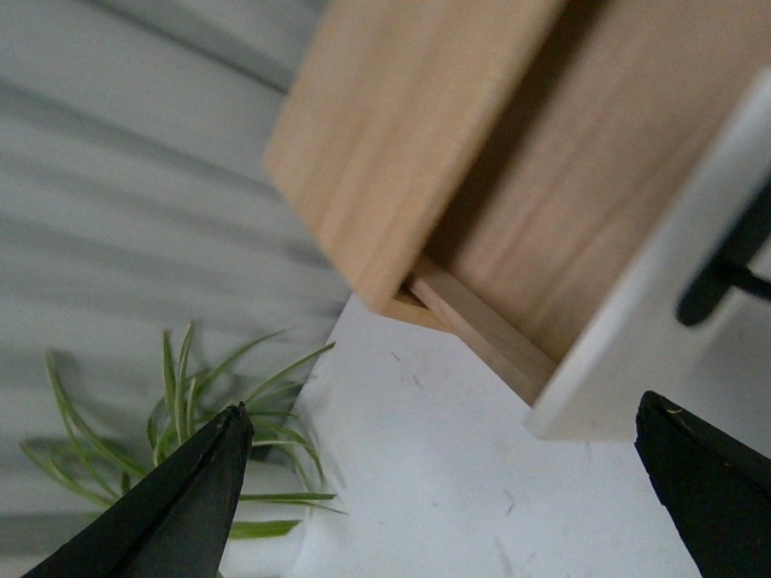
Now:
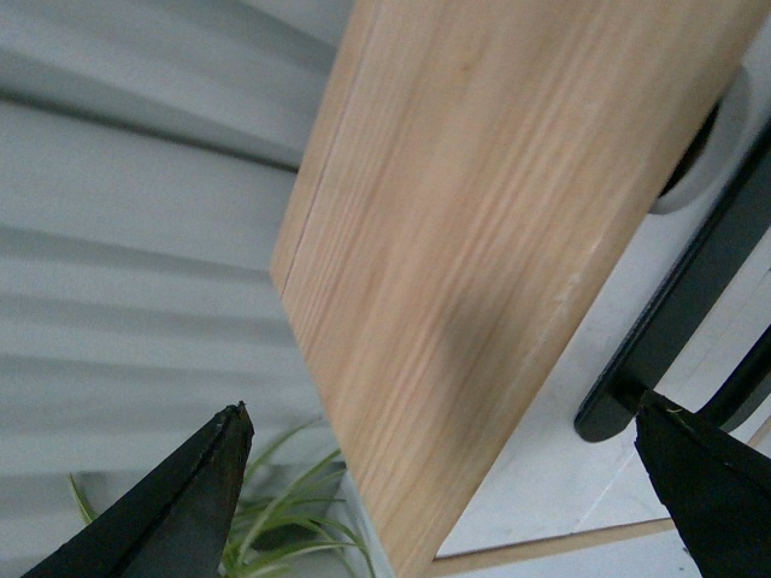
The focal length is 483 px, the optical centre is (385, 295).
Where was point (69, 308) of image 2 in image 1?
[74, 182]
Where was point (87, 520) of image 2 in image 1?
[58, 401]
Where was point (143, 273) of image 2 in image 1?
[144, 162]
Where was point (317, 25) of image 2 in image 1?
out of view
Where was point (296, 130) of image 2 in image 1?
[293, 51]
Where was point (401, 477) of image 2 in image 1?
[376, 241]
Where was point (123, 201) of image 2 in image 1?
[139, 86]
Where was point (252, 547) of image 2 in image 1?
hidden
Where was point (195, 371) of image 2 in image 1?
[177, 265]
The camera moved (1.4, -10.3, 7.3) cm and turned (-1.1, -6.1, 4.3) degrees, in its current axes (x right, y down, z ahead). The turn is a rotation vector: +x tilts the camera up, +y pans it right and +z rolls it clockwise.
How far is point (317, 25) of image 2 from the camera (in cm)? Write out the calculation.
Match in image 1: out of view, so can't triangulate
Depth by eye ≈ 35.0 cm
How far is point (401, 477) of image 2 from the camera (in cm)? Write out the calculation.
Match in image 1: (376, 241)
Lens distortion: small
With the camera's turn undone = (376, 241) rotated by (1.1, 6.1, -4.3) degrees = (423, 230)
Disparity in y = 230 - 477 = -247 px
Pixels from centre = 230 - 295 = -65 px
Depth = (focal length × move down - pixels from centre × move ahead) / disparity = (483 × (-10.3) - (-65) × 7.3) / (-247) = (-4974.9 - (-474.5)) / (-247) = -4500.4 / (-247) = 18.2 cm
